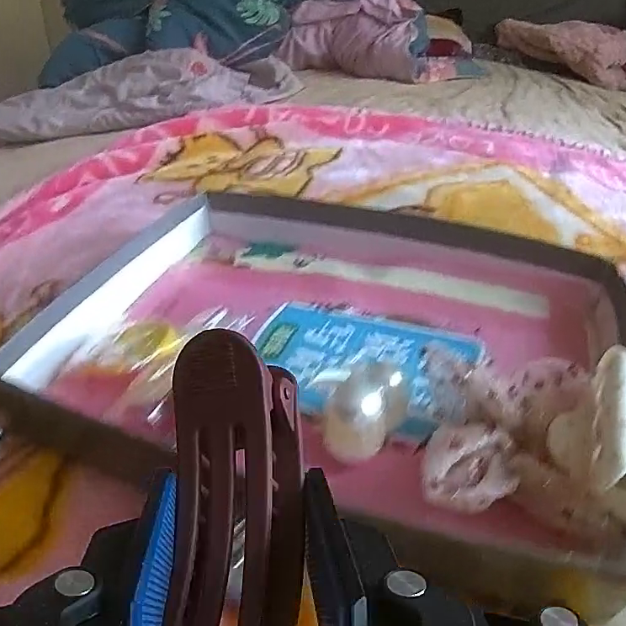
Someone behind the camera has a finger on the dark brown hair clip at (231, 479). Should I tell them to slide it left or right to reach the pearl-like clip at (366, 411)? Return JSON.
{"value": "right"}

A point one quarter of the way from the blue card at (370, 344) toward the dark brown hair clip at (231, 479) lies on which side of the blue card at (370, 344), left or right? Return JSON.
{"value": "left"}

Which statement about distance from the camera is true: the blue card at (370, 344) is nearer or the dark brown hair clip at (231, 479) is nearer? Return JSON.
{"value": "the dark brown hair clip is nearer"}

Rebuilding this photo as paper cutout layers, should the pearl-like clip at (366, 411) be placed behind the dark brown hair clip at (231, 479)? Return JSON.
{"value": "yes"}

